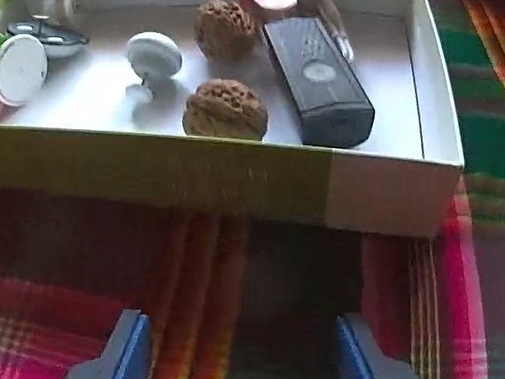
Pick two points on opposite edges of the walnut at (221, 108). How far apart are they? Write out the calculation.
Real size ≈ 2.9 cm
Opposite edges: (186, 105), (266, 112)
Size in pixels = sqrt((266 - 186)^2 + (112 - 105)^2) = 80 px
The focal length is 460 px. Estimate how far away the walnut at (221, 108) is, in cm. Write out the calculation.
Distance from the camera = focal length * real size / size in pixels = 460 * 2.9 / 80 = 16.7 cm
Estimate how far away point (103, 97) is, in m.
0.204
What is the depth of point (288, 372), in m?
0.123
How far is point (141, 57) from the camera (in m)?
0.192
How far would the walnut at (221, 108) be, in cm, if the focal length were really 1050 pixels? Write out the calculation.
Distance from the camera = focal length * real size / size in pixels = 1050 * 2.9 / 80 = 38.1 cm
